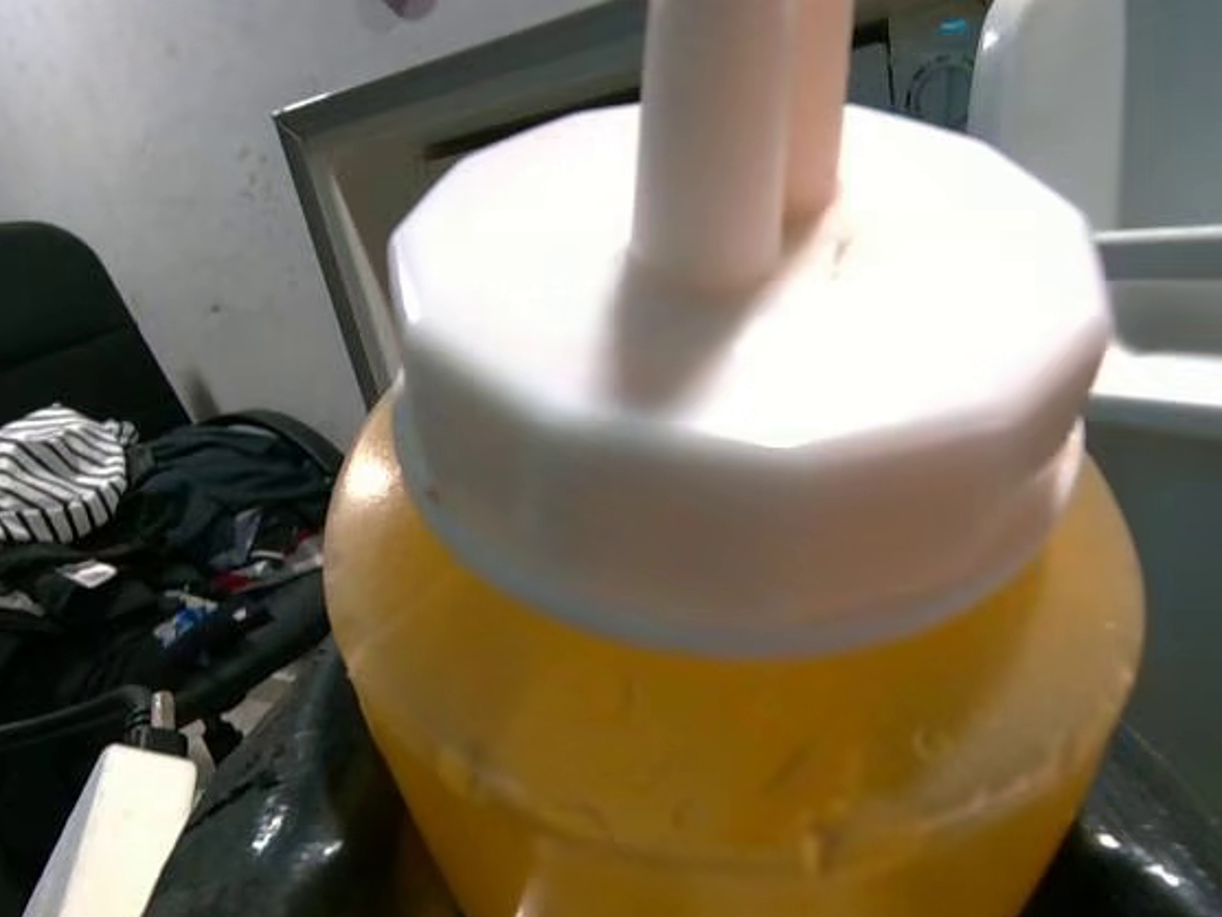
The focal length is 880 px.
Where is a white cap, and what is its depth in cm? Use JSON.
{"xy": [801, 450], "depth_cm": 5.0}
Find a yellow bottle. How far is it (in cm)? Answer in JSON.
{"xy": [733, 582], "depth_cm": 5.5}
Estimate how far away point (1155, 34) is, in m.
0.264
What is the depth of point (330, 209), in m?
0.569
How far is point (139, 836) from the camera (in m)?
0.128
